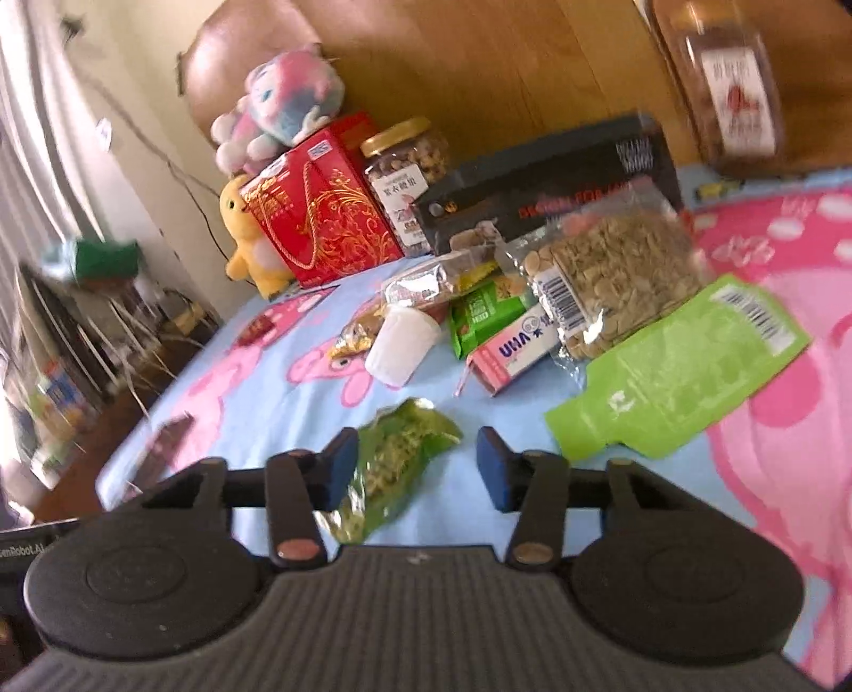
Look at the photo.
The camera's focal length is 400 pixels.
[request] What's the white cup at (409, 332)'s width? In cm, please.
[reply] 3.4 centimeters
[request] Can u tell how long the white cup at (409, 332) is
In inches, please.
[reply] 2.1 inches
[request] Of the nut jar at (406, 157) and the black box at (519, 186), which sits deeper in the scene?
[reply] The nut jar
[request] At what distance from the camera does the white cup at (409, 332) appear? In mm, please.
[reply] 257 millimeters
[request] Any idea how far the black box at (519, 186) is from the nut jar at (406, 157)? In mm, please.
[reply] 199 millimeters
